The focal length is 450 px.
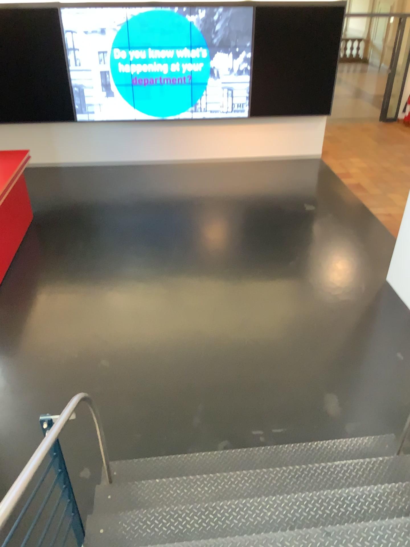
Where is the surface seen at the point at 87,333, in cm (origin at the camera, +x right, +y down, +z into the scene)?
(-119, 67, 462)

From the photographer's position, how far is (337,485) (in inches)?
111

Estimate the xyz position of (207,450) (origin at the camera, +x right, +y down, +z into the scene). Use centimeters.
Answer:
(2, 137, 339)

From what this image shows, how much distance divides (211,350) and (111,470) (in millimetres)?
1591

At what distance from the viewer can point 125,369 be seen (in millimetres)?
4203

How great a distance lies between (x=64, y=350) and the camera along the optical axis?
439 centimetres

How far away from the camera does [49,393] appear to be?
3926 mm

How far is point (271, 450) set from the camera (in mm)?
3346

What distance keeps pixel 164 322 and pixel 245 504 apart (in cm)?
237

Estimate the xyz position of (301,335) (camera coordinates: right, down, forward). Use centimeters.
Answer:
(98, 69, 461)

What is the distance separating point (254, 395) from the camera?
3961mm

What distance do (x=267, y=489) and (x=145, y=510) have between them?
2.49ft

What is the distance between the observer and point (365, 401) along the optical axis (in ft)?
12.7

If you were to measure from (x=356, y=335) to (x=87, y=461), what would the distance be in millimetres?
2820

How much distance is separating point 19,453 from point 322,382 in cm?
260

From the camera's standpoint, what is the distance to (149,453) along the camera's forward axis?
338 centimetres

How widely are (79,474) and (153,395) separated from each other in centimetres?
94

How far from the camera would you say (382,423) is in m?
3.60
